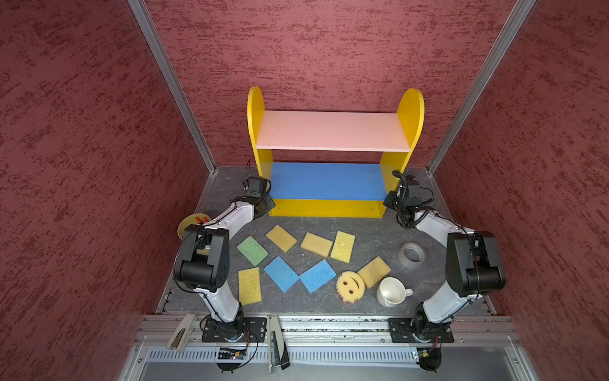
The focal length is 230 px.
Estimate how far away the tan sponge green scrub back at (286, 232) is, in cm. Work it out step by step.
Endpoints: (276, 223), (297, 240)
True size: about 12.0 cm
Size in pixels = sqrt((297 - 276)^2 + (240 - 223)^2) = 27 px
Distance = focal length * true size / size in pixels = 230 * 12.0 / 27 = 102.2 cm
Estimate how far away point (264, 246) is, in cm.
94.5
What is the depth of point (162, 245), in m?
0.862
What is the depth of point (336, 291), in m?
0.813
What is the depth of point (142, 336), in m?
0.739
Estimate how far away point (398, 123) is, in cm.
82.3
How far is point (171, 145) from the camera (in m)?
0.922
